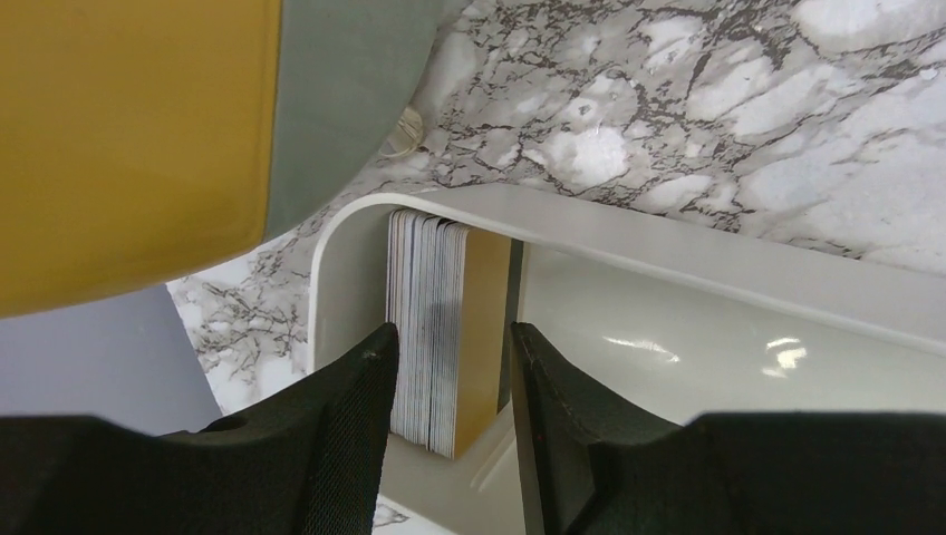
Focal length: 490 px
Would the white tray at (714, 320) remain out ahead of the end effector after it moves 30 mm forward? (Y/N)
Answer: N.
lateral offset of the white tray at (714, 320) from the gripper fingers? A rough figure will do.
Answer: 9 cm right.
